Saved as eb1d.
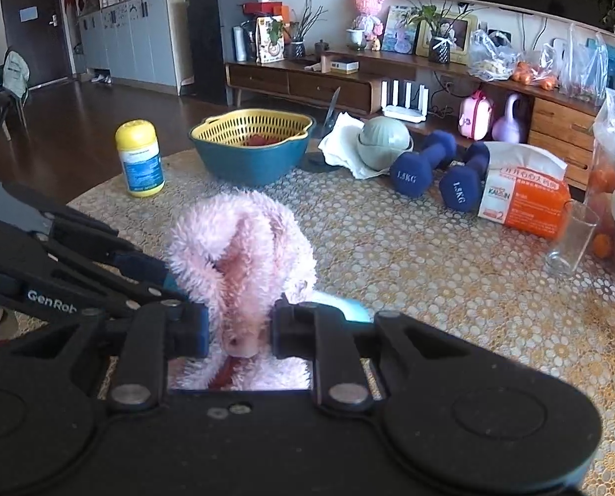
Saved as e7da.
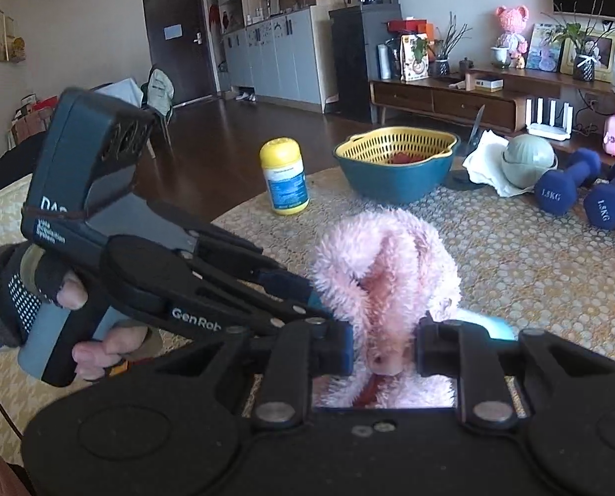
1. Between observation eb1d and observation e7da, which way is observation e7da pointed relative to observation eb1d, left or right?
left
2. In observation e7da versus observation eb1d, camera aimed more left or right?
left
